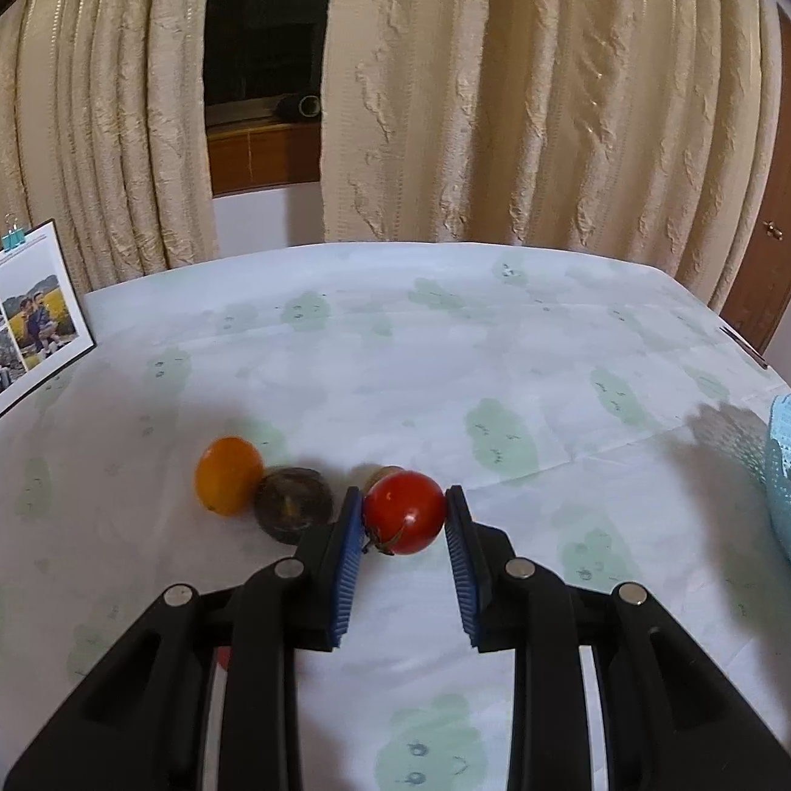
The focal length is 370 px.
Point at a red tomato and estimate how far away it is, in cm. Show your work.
Position in the image: (406, 504)
Edge pixels: (404, 470), (404, 554)
Apparent size = 554 − 470 = 84 px
True size ≈ 2.7 cm
Distance from the camera = focal length × true size / apparent size = 370 × 2.7 / 84 = 11.9 cm
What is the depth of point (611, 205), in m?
0.69
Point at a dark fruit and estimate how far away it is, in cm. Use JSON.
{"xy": [294, 498], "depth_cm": 16.8}
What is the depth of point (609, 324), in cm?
36.1
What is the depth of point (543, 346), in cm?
31.4
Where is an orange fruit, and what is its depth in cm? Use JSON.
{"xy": [230, 465], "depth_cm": 17.0}
